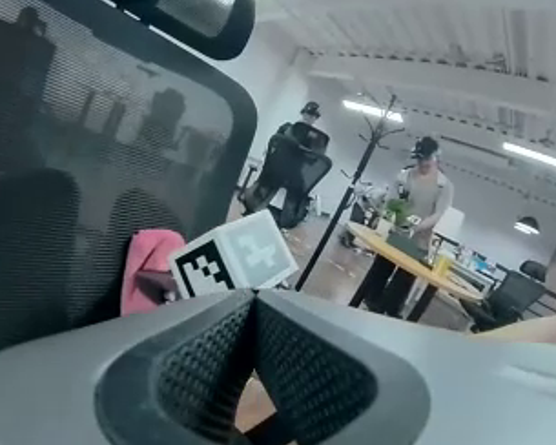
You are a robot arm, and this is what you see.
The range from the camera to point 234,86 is 16.4 inches.
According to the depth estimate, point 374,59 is 139.6 inches from the camera.
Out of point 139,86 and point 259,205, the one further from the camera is point 259,205.
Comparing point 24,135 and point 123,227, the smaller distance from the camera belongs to point 24,135.
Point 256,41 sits 147.1 inches from the camera.
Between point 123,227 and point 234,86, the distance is 11.2 inches.
